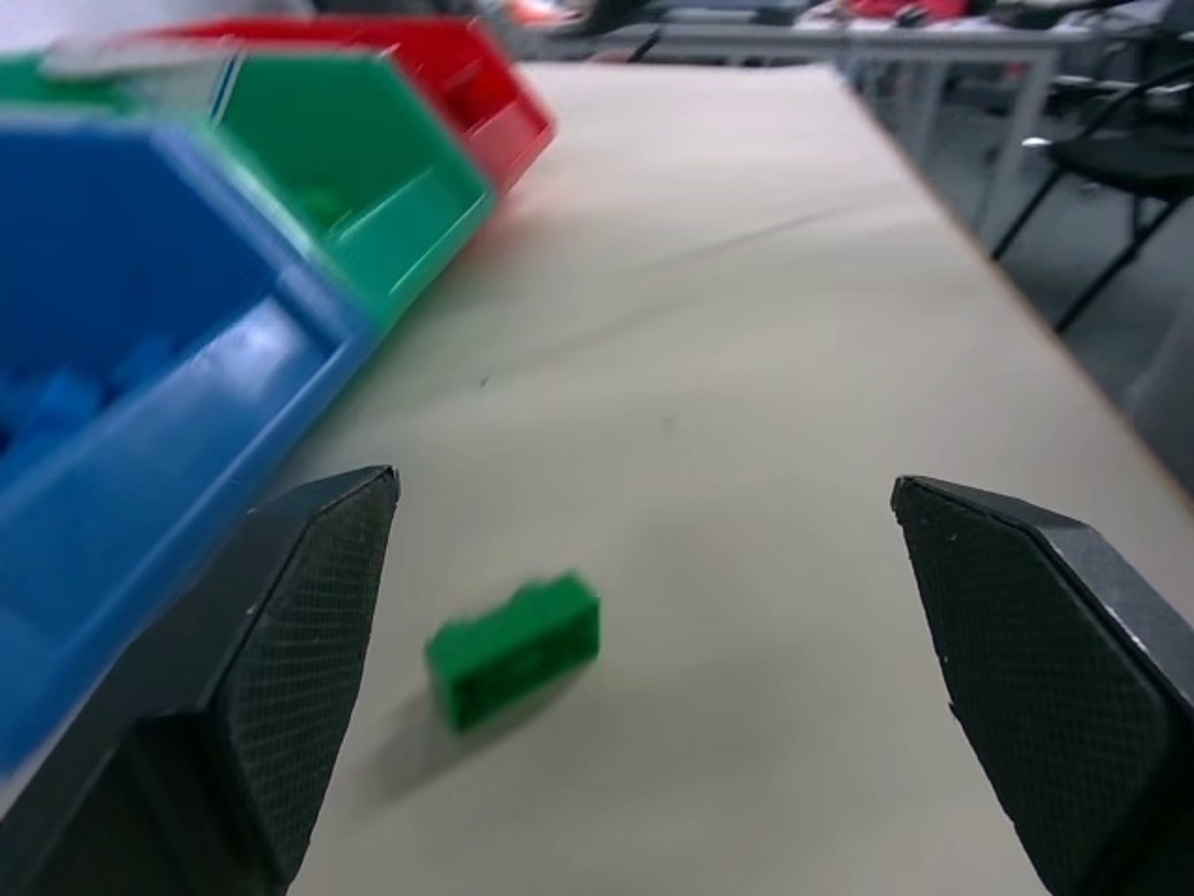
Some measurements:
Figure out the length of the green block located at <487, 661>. 3.2 centimetres
